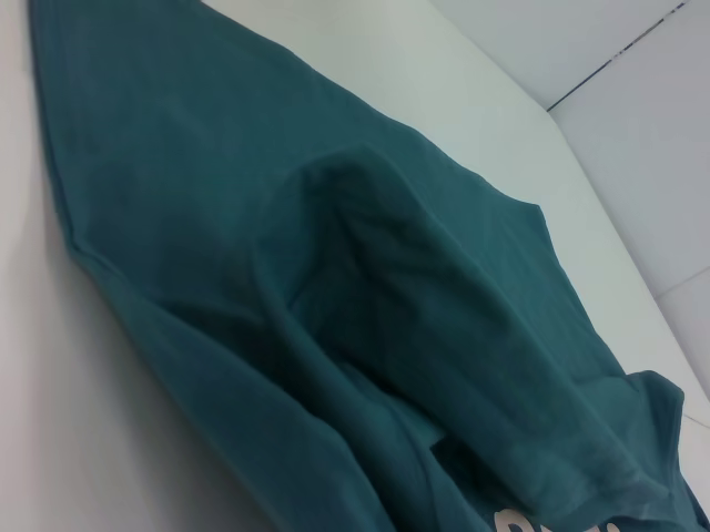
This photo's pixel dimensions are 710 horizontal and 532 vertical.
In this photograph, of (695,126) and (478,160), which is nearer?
(478,160)

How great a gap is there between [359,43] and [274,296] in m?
0.389

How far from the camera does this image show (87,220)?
254mm

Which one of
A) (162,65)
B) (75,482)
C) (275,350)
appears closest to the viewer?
(75,482)

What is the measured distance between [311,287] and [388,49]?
0.425m

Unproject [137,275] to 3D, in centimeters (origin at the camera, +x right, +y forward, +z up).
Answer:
(-7.9, 25.4, -0.2)

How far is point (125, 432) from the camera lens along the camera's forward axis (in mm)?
216

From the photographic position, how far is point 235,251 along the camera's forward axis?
30.4 centimetres

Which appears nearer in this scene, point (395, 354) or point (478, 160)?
point (395, 354)

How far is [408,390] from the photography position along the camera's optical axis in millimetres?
305

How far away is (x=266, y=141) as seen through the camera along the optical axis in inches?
15.12

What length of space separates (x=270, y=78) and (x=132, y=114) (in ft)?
0.462

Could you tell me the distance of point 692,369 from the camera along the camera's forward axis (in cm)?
83.1

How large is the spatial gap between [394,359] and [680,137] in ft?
2.561

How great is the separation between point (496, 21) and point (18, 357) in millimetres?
888

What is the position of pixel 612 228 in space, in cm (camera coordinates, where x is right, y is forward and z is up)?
(37.2, 95.4, 5.8)

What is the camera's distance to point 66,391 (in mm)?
209

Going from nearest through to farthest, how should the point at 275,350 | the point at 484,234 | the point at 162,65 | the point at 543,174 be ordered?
the point at 275,350
the point at 162,65
the point at 484,234
the point at 543,174

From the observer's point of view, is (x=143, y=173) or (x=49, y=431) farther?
(x=143, y=173)

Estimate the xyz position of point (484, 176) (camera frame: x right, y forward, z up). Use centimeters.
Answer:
(13.1, 65.0, 9.0)

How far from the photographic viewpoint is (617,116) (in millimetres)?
1005

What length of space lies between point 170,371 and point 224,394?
0.066 feet

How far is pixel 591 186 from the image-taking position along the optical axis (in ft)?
3.302
